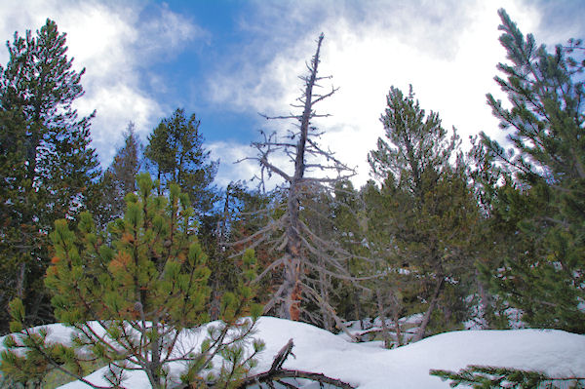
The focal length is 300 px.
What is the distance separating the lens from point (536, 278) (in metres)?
5.05

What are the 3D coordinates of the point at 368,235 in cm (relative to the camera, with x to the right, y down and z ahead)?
(260, 141, 1020)

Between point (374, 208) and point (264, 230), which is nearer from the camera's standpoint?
point (264, 230)

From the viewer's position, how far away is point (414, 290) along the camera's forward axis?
10.0 metres

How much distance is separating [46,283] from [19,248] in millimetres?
10617

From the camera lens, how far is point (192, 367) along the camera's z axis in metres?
2.29

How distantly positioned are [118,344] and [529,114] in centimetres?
713

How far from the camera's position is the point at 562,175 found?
552cm

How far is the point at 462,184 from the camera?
875 centimetres

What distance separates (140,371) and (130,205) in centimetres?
214

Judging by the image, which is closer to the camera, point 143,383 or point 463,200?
point 143,383

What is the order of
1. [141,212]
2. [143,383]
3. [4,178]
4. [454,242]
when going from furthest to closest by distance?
[4,178], [454,242], [143,383], [141,212]

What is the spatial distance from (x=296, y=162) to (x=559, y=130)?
16.0ft

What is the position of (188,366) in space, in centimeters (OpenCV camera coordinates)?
(-81, 134, 232)

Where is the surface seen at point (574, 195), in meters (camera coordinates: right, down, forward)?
(4.02, 0.01, 4.23)

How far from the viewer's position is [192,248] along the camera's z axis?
2.31m

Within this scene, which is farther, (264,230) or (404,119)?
(404,119)

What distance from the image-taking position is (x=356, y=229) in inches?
504

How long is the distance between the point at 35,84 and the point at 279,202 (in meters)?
10.9

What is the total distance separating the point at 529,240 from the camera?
7.08 m

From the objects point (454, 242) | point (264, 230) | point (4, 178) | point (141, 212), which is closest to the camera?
point (141, 212)

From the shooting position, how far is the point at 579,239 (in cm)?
422

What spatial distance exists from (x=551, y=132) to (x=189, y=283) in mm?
6533
